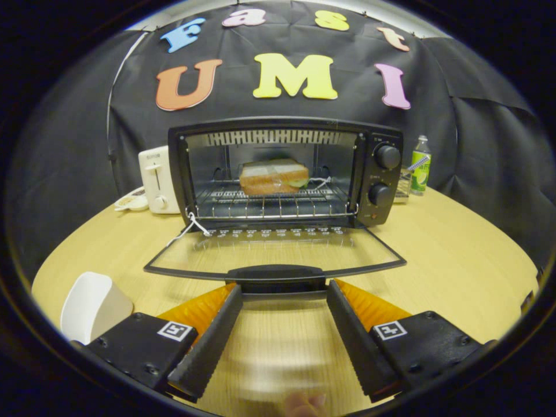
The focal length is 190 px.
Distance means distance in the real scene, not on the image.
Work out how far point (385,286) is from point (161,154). Approx. 438 millimetres
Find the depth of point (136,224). Approx. 328 millimetres
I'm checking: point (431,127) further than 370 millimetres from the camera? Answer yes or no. Yes
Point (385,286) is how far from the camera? Approx. 176 millimetres
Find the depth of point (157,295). Approx. 164 millimetres
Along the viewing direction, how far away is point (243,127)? Approx. 216 millimetres
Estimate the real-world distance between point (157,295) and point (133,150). Approx. 813 millimetres
